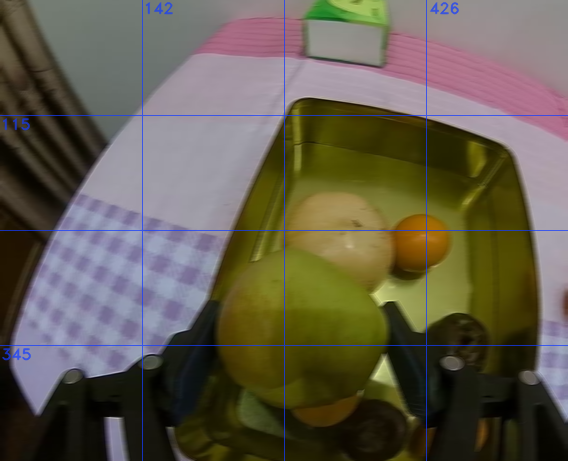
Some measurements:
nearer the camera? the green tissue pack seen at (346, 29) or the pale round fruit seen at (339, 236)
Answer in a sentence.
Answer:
Looking at the green tissue pack seen at (346, 29) and the pale round fruit seen at (339, 236), the camera sits closer to the pale round fruit.
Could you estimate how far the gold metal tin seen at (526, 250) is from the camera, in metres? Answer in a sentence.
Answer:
Seen from the camera, the gold metal tin seen at (526, 250) lies at a depth of 0.133 meters.
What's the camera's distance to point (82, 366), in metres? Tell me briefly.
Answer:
Point (82, 366) is at a depth of 0.162 meters.
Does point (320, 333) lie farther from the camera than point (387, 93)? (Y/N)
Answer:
N
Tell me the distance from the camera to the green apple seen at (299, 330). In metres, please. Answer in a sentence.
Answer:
The depth of the green apple seen at (299, 330) is 0.084 meters.
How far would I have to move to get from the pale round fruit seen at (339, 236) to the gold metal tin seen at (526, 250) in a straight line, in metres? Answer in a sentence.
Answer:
The direct distance between the pale round fruit seen at (339, 236) and the gold metal tin seen at (526, 250) works out to 0.125 meters.
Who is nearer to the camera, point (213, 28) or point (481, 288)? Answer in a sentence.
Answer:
For point (213, 28) versus point (481, 288), closer to the camera is point (481, 288).
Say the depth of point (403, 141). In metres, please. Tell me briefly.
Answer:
Point (403, 141) has a depth from the camera of 0.204 meters.
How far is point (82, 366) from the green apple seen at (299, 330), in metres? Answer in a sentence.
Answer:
The actual distance between point (82, 366) and the green apple seen at (299, 330) is close to 0.193 meters.
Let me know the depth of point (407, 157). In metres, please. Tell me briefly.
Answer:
Point (407, 157) appears at a camera distance of 0.217 meters.
